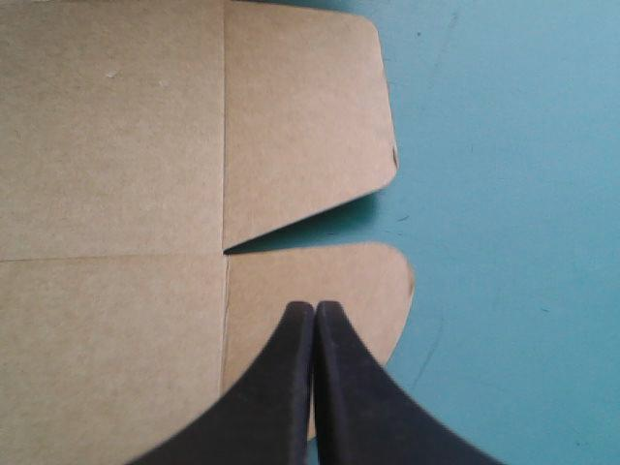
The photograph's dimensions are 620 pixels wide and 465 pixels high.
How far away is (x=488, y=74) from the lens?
335mm

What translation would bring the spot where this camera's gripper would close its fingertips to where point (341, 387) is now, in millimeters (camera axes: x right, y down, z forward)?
(4, -2, -42)

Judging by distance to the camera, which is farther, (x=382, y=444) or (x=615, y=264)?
(x=615, y=264)

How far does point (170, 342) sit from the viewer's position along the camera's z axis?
0.22 meters

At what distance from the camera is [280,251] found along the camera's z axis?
250 millimetres

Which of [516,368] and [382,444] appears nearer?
[382,444]

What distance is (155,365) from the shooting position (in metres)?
0.21

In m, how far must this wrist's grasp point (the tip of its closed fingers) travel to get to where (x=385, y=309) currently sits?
0.13

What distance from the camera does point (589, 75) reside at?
0.34 metres

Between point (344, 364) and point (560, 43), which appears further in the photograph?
point (560, 43)

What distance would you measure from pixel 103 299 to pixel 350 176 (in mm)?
143

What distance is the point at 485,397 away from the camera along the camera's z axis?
231mm

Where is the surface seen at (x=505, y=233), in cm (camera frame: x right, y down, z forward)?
(11.2, 1.4, 27.4)

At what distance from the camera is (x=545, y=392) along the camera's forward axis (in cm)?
23.5

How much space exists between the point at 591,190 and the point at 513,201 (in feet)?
0.17

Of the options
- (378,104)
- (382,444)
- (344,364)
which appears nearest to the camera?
(382,444)

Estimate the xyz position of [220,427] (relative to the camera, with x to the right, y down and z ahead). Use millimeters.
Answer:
(-12, 30, 67)

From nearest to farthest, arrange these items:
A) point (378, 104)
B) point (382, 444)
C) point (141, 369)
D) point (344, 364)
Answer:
point (382, 444) → point (344, 364) → point (141, 369) → point (378, 104)

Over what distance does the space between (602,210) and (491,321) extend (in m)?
0.10

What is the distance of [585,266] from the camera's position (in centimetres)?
26.8

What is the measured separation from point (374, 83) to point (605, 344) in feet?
0.65

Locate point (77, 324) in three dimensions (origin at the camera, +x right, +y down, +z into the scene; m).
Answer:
(-0.104, 0.051, 0.217)

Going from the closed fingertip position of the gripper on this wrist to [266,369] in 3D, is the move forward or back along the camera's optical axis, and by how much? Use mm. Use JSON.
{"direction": "back", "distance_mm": 37}

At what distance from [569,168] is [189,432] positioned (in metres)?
0.30

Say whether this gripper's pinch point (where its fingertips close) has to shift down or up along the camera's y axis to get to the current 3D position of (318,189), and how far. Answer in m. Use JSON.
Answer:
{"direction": "up", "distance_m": 0.044}

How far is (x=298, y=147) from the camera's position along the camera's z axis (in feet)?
0.91

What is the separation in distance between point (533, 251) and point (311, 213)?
12.6 cm
